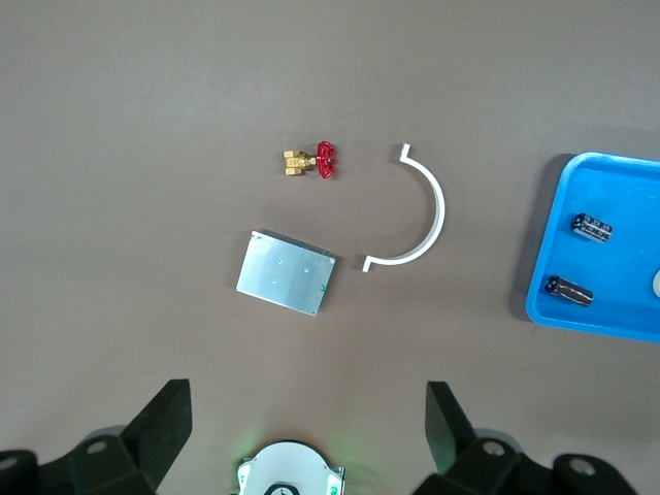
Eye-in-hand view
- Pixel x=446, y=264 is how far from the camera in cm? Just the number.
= 62.7
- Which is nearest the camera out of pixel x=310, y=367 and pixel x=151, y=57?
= pixel x=151, y=57
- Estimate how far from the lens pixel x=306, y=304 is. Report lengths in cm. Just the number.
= 61.3
